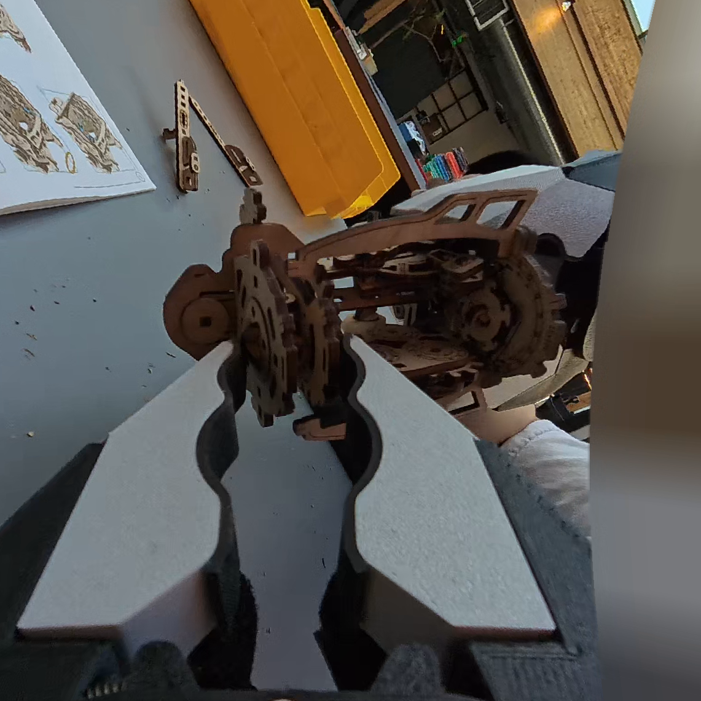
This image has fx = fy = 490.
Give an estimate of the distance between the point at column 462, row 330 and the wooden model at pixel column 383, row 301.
2.9 cm

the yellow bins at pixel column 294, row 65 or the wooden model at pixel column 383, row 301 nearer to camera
the wooden model

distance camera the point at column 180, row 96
34.7 cm

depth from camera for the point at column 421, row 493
8.3 cm

